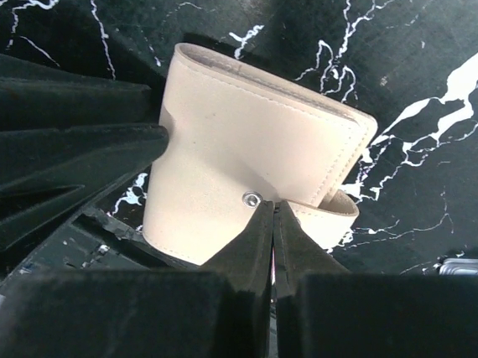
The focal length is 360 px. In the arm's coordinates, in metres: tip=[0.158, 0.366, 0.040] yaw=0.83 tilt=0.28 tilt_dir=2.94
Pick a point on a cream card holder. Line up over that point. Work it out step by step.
Cream card holder: at (268, 142)
Going straight down, the gripper lands at: (280, 172)
Gap right in the image ≈ -0.003 m
Gap up in the image ≈ 0.026 m
Image right, in the arm's axes = (cos(yaw), sin(yaw)) = (cos(0.83), sin(0.83)) = (0.675, 0.738)
Image up, in the arm's axes = (-sin(yaw), cos(yaw)) = (-0.738, 0.675)
Move = gap right × image right + gap up × image up = -0.003 × (0.675, 0.738) + 0.026 × (-0.738, 0.675) = (-0.021, 0.015) m
New position = tip + move = (0.158, 0.366) + (-0.021, 0.015) = (0.137, 0.381) m
Distance to move = √((-0.021)² + 0.015²) = 0.026 m
Lined up before the move (within 0.02 m)? 0.026 ≥ 0.02, so no
